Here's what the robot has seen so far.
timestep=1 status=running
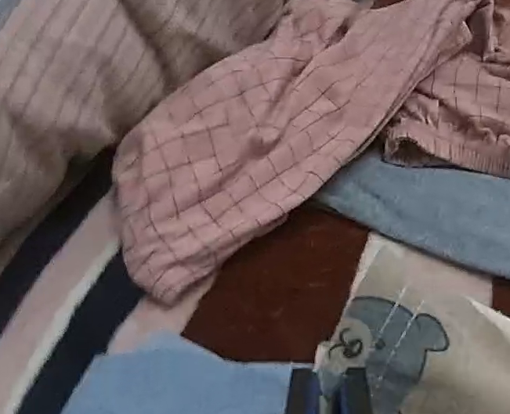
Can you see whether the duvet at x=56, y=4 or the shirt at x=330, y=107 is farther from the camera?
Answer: The shirt
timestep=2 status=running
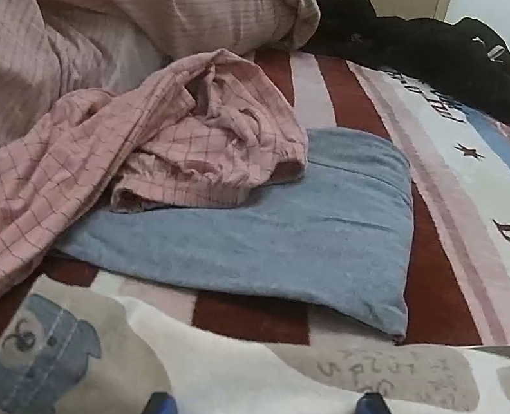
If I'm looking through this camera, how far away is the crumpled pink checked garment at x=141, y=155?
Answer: Approximately 32.4 cm
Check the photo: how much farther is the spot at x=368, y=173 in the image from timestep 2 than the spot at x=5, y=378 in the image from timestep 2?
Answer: Approximately 24.7 cm
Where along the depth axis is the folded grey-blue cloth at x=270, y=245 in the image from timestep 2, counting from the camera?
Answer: Approximately 27.3 cm
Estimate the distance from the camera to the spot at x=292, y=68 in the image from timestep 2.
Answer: Approximately 74.6 cm
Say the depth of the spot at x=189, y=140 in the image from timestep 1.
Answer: Approximately 28.3 cm
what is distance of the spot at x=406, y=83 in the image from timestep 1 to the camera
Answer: Approximately 29.6 cm
